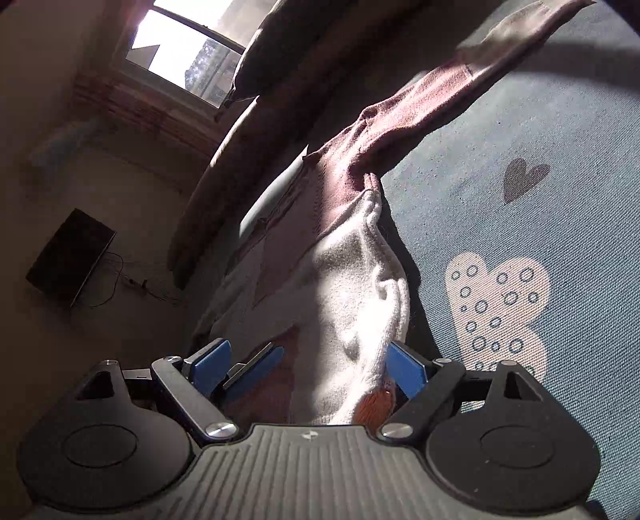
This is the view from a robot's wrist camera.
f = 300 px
1. Which sits in front relative to the camera, the spot at (339, 250) or the spot at (209, 169)? Reply in plain English.
The spot at (339, 250) is in front.
2. How far is it from the spot at (339, 250) over to the spot at (196, 71)? In cm, please. Reply in plain English.
I'd say 282.9 cm.
3. The spot at (521, 372) and the spot at (515, 326): which is further from the camera? Reply in plain English.
The spot at (515, 326) is the farther one.
